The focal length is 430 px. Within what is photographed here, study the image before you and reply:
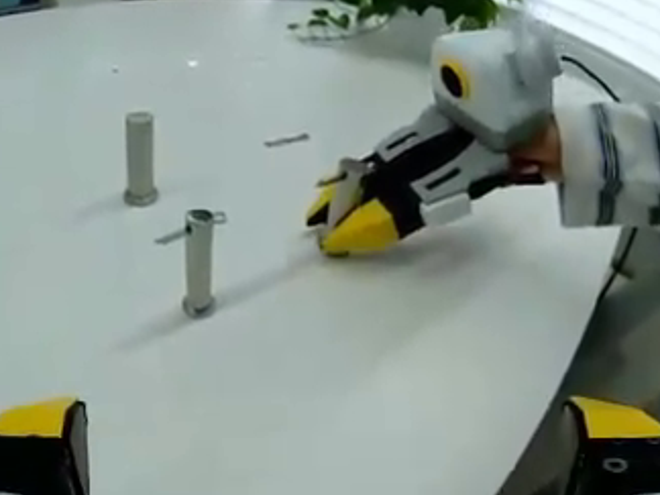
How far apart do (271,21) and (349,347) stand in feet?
2.955

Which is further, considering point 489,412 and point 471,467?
point 489,412

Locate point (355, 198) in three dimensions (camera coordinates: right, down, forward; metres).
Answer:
(0.016, -0.031, 0.273)

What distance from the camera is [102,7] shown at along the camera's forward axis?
818mm

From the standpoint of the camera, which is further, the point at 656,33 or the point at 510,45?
the point at 656,33

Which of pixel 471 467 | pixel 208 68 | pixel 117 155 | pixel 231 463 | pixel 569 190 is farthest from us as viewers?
pixel 208 68

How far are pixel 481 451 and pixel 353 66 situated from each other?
0.665 meters

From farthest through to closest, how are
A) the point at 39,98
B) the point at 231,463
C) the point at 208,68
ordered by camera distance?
the point at 208,68 → the point at 39,98 → the point at 231,463

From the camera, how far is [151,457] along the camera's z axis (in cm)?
16.2

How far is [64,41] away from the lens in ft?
1.841

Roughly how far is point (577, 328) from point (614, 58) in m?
2.269

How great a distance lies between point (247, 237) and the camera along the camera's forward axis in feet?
0.957

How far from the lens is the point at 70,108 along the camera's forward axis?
0.384 m

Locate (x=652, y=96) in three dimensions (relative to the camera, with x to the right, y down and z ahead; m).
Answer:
(1.712, -0.755, 1.707)

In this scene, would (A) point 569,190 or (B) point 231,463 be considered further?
(A) point 569,190

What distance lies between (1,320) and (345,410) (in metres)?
0.193

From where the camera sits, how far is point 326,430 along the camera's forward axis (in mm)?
195

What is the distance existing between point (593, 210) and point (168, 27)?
775mm

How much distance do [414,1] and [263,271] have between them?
757mm

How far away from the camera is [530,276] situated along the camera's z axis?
33.1 centimetres

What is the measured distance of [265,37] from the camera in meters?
0.754

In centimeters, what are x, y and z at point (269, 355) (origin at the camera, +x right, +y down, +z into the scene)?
(-3.1, 5.7, 22.2)

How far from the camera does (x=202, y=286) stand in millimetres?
220
